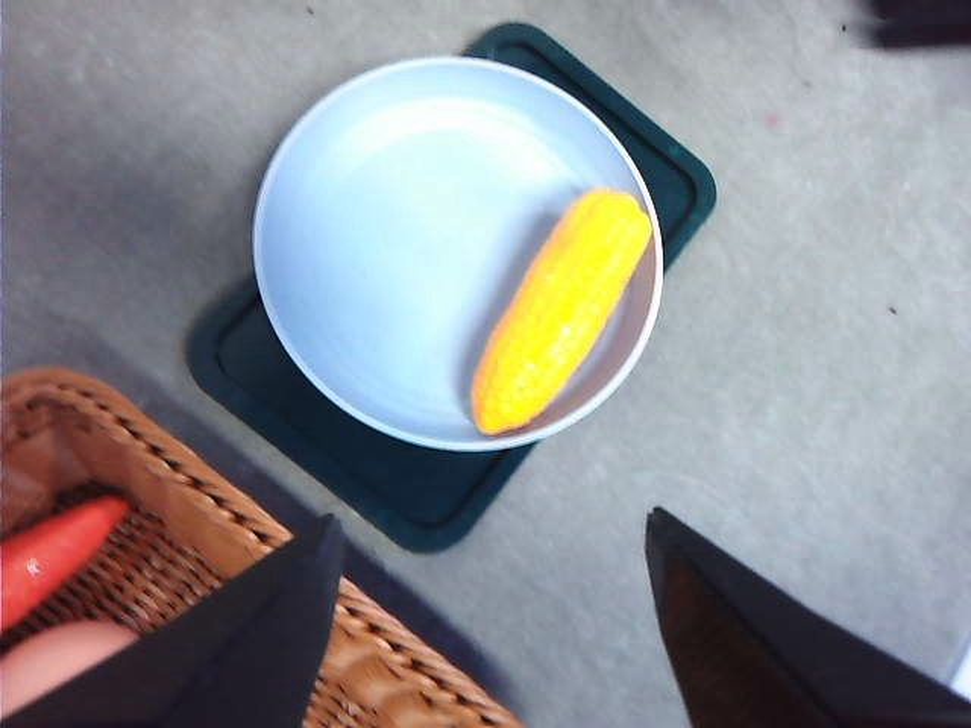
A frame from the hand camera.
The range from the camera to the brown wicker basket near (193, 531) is 11.5 inches.
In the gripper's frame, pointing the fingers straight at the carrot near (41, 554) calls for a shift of 7.2 inches to the left and 3.8 inches down.
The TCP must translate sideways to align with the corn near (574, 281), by 1.4 inches to the right.
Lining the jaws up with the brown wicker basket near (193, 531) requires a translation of 5.1 inches to the left and 3.8 inches down.
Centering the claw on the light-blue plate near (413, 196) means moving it 1.8 inches to the left and 1.0 inches up.
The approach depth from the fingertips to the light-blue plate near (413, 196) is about 10.9 inches.
